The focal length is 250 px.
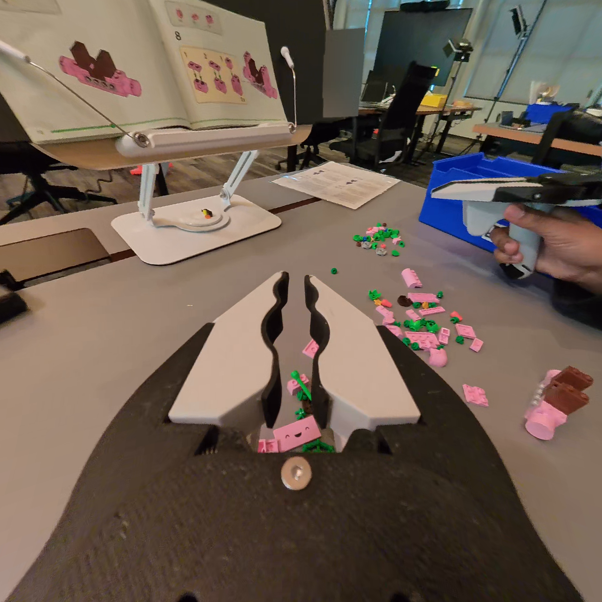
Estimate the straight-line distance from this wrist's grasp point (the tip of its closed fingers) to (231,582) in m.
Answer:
0.128

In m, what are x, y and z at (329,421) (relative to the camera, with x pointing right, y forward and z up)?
(0.009, 0.076, -0.037)

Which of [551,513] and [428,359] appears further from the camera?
[428,359]

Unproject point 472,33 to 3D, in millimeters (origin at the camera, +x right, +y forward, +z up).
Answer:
(3336, 4927, 5226)

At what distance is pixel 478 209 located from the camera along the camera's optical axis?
0.299 m

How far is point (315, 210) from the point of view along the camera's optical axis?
49.3 centimetres

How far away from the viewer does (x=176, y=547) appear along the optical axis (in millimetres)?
41

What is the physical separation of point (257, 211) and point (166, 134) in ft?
0.762

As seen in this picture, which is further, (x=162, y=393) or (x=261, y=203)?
(x=261, y=203)

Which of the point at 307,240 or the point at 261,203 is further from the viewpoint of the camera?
the point at 261,203

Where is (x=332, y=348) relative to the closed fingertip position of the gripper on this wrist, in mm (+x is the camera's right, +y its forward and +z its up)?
(11, -67, -30)

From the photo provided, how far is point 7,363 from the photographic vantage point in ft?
0.678

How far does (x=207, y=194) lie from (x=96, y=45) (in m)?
0.308

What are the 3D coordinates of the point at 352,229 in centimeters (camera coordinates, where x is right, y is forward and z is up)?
(9.1, 44.4, 12.6)

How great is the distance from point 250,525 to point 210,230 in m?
0.400

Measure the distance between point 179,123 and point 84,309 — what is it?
20.7cm

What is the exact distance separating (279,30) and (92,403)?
0.446 m

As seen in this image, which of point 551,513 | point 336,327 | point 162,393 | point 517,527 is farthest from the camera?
point 551,513

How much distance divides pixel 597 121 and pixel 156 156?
69.02 inches

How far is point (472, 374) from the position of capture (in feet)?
0.782

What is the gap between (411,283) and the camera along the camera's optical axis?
0.329m

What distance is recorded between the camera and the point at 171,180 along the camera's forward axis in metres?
2.473

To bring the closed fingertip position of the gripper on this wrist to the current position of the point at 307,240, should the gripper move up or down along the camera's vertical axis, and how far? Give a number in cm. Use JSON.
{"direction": "up", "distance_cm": 8.2}

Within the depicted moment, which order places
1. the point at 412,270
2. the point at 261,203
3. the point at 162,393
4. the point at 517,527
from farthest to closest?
the point at 261,203
the point at 412,270
the point at 162,393
the point at 517,527

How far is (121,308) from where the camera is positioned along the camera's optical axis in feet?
0.858

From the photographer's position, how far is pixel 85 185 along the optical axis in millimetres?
2201

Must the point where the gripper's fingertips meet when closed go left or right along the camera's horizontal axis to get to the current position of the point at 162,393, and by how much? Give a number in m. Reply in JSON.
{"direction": "left", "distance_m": 0.038}
